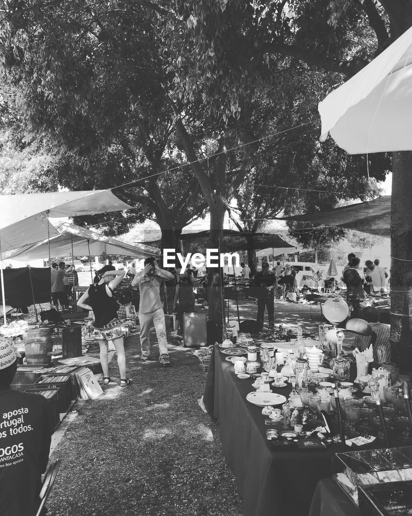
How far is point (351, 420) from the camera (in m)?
2.416
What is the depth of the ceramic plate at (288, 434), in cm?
228.7
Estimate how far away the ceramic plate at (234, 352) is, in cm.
459.0
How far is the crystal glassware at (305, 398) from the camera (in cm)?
279.5
